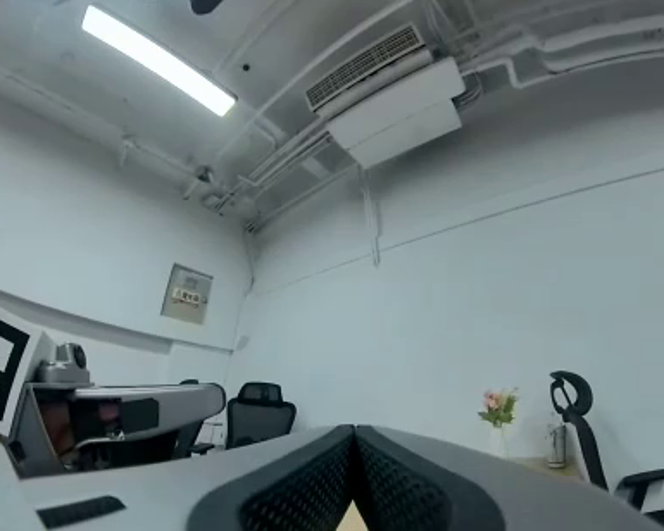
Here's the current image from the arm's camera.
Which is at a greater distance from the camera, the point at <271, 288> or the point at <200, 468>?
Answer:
The point at <271, 288> is deeper.
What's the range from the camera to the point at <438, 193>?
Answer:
The depth is 184 cm.
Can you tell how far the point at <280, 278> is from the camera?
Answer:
276 cm from the camera.
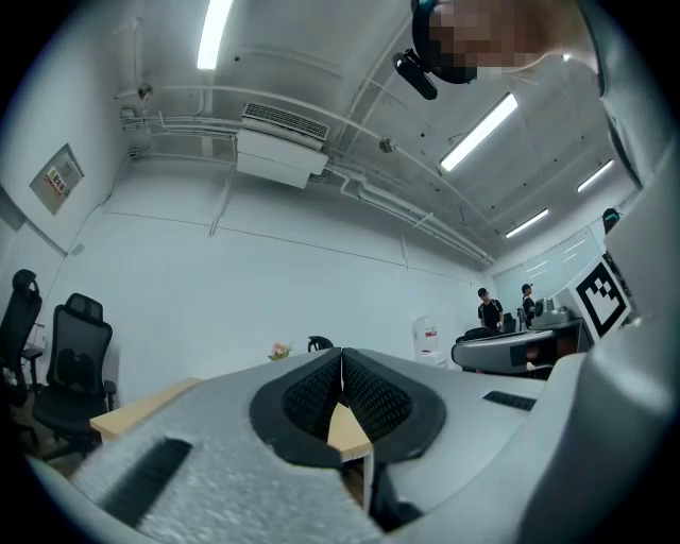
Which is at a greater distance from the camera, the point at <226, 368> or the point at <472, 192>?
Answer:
The point at <472, 192> is deeper.
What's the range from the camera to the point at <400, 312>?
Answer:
The depth is 199 cm.
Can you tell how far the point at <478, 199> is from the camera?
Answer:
276 cm from the camera.
